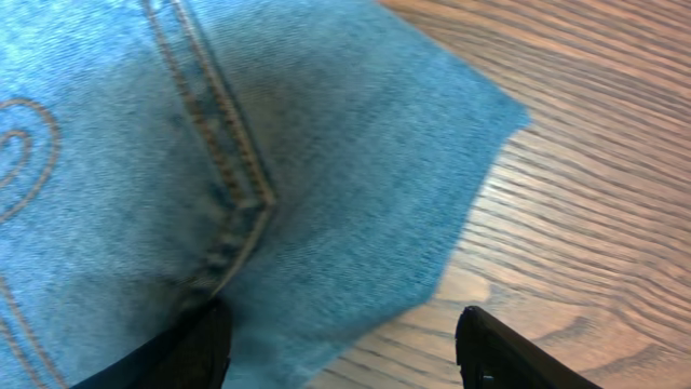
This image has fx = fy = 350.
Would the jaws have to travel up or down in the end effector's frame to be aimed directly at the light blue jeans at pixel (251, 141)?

Move the gripper up.

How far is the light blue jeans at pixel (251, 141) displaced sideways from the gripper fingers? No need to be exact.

Close to 3cm to the left.

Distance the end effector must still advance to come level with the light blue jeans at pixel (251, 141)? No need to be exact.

About 5cm, forward only.

